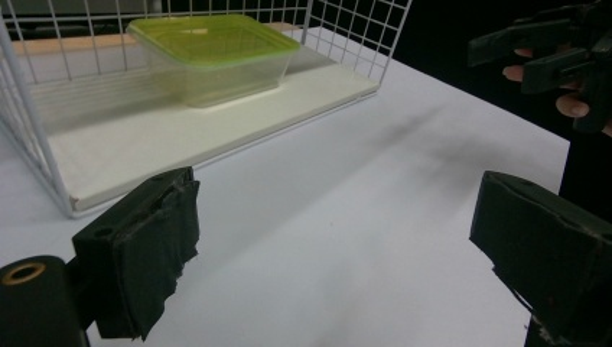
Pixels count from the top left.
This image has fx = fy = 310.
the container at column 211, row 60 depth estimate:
27cm
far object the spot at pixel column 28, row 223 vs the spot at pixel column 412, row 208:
the spot at pixel column 412, row 208
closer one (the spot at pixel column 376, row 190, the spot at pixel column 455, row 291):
the spot at pixel column 455, row 291
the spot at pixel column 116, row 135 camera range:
25cm
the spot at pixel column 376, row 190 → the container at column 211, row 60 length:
19cm
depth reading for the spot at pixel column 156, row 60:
29cm
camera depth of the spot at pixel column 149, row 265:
7cm
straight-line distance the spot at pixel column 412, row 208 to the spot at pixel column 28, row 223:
28cm
